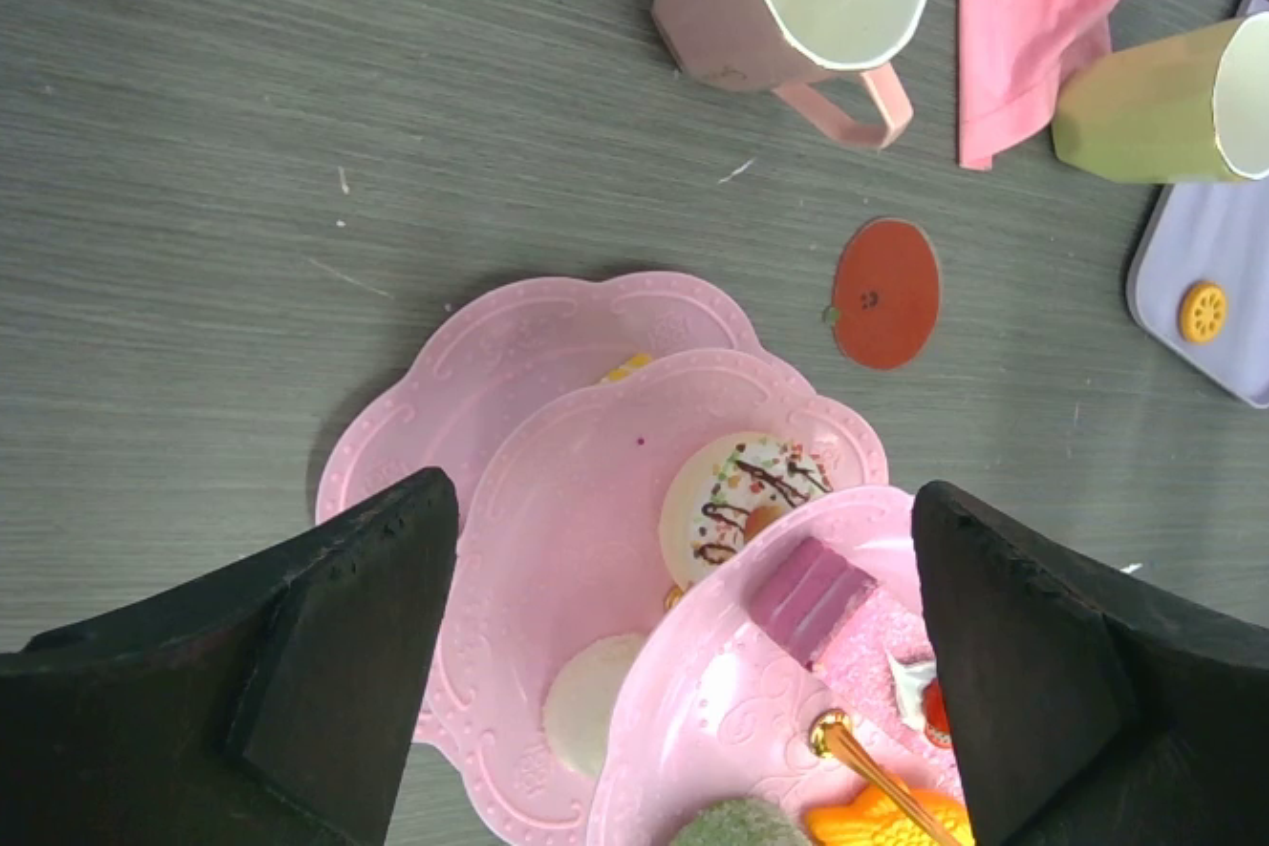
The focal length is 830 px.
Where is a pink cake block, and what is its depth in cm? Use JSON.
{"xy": [815, 592], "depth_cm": 19.8}
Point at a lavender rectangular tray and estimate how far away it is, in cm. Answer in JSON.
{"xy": [1231, 230], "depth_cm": 60.7}
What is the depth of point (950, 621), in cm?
12.6
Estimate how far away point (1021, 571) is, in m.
0.100
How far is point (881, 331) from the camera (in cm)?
48.0
